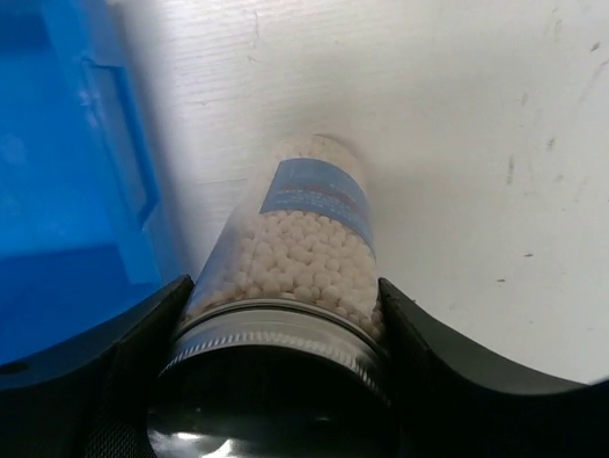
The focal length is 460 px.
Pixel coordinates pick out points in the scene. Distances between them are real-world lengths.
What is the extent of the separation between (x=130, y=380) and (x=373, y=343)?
0.180 ft

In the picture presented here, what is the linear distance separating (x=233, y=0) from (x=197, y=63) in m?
0.035

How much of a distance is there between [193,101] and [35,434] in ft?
0.655

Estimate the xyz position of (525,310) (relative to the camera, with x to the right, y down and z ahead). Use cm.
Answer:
(14.0, 5.1, 28.5)

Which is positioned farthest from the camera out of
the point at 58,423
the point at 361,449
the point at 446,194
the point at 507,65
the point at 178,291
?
the point at 446,194

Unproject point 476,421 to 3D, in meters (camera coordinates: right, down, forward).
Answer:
(0.023, 0.026, 0.061)

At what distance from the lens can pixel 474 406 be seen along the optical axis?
62mm

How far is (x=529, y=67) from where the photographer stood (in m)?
0.230

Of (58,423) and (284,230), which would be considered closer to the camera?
(58,423)

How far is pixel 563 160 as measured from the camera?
0.248m

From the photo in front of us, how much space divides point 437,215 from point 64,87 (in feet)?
0.693

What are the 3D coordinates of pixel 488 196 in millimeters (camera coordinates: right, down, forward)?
(104, -18, 257)

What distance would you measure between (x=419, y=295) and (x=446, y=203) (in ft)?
0.199

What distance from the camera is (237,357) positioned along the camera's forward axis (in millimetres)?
94

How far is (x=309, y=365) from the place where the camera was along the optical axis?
9.3 cm

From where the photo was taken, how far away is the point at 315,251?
126mm

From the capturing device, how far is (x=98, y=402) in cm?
8.1

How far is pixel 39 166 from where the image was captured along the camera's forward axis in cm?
24.7

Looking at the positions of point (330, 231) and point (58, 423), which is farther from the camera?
point (330, 231)

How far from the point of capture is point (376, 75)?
232 mm

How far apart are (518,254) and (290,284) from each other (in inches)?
8.10

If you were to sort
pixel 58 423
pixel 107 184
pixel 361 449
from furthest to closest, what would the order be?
pixel 107 184 > pixel 361 449 > pixel 58 423

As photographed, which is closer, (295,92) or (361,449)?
(361,449)
